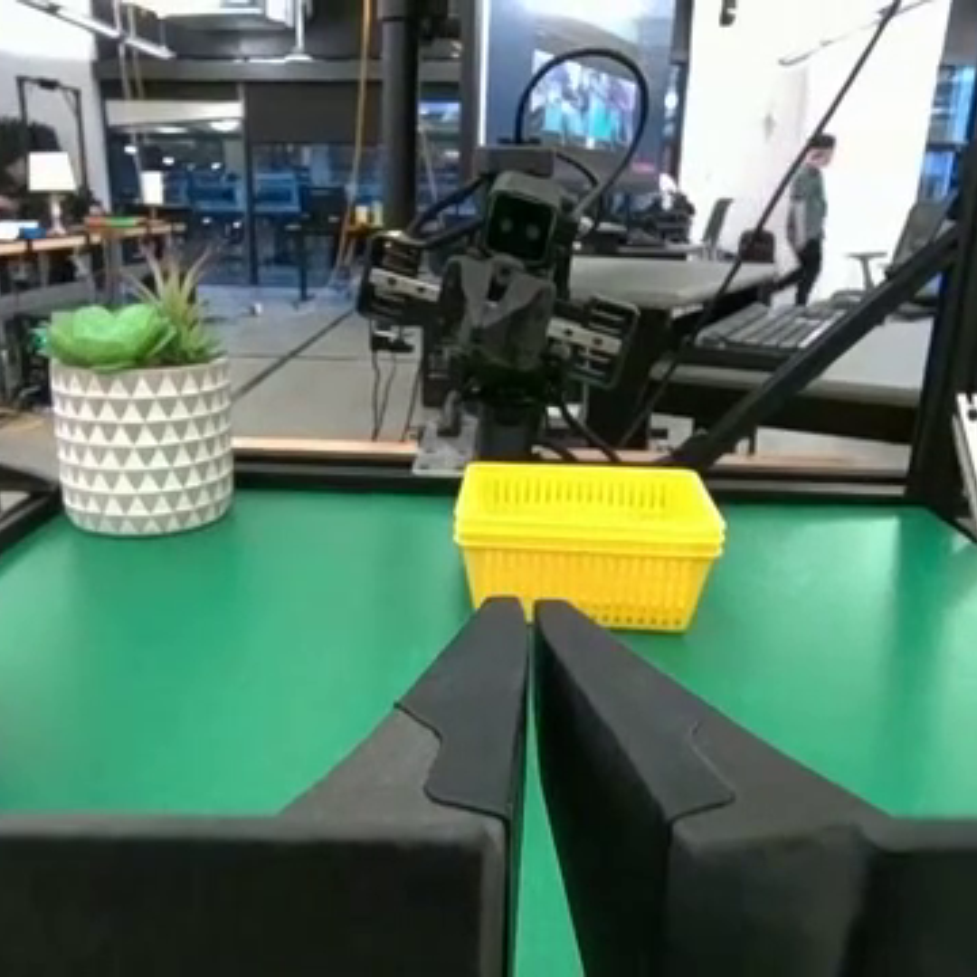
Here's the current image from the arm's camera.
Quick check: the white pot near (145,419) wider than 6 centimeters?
yes
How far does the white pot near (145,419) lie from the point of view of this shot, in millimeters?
641
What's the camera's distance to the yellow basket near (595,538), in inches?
19.8
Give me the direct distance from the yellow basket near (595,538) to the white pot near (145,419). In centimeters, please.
34.4
